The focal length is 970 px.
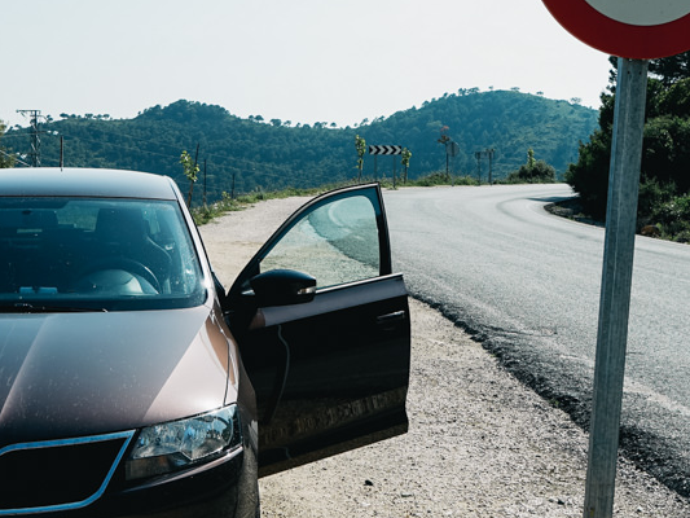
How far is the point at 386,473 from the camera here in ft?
16.4

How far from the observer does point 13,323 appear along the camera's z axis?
11.0 ft

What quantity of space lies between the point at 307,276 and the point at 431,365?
145 inches

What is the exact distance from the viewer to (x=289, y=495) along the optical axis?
469cm

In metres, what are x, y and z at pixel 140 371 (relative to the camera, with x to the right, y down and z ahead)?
(-0.66, 0.35, 3.04)

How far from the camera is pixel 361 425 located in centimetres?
413

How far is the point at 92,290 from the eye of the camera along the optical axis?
149 inches

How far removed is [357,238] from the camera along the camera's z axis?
4.32 m

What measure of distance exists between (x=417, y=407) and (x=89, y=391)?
11.8ft

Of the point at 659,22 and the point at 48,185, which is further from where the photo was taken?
the point at 48,185

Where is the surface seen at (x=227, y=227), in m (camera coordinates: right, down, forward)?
(-3.41, -0.91, 27.36)

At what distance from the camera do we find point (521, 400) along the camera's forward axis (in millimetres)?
6392

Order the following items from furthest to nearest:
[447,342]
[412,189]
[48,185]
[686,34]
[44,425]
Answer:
[412,189]
[447,342]
[48,185]
[686,34]
[44,425]

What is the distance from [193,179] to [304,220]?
68220mm

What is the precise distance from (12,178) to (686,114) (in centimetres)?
3925

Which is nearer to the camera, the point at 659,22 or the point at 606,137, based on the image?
the point at 659,22

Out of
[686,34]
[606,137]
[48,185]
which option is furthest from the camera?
[606,137]

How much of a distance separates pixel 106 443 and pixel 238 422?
1.54ft

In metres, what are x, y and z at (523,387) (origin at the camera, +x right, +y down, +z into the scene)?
(1.19, 0.87, 6.73)

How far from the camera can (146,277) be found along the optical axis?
3910 mm

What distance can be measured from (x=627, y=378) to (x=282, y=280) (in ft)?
12.2

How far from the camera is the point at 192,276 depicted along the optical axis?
396 centimetres
